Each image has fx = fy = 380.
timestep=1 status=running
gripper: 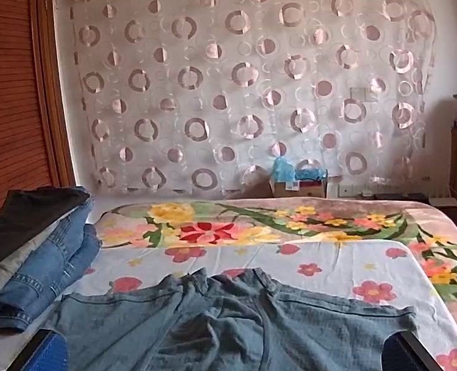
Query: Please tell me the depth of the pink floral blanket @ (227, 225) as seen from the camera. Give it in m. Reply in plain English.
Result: Looks like 1.40 meters.
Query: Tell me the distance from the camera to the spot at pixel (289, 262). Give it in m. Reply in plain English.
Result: I'd say 0.51 meters.
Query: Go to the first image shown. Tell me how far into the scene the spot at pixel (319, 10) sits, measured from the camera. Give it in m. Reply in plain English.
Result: Looks like 1.93 meters.
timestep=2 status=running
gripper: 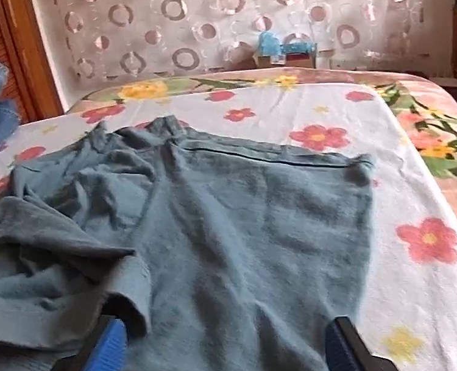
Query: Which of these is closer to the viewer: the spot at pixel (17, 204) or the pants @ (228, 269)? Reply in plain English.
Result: That's the pants @ (228, 269).
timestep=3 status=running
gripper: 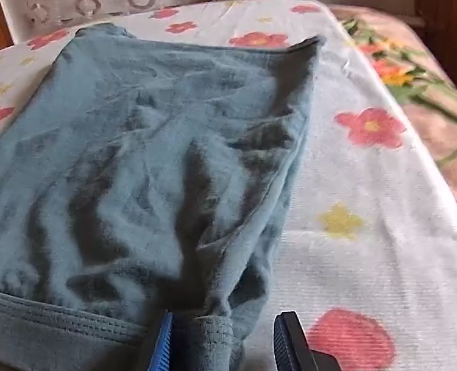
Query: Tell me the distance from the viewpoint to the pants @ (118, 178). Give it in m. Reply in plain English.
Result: Close to 0.17 meters.
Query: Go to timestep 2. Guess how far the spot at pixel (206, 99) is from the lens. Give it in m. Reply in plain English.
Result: Roughly 0.48 meters.
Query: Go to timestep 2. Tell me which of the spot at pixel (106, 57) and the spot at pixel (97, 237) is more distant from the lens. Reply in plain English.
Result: The spot at pixel (106, 57), I'd say.
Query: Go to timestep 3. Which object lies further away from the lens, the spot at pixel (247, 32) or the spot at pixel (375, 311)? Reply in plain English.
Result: My answer is the spot at pixel (247, 32).
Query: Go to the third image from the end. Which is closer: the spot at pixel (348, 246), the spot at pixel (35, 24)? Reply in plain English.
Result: The spot at pixel (348, 246) is nearer the lens.
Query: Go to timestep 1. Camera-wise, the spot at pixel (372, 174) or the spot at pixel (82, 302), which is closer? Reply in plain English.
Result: The spot at pixel (82, 302) is closest.
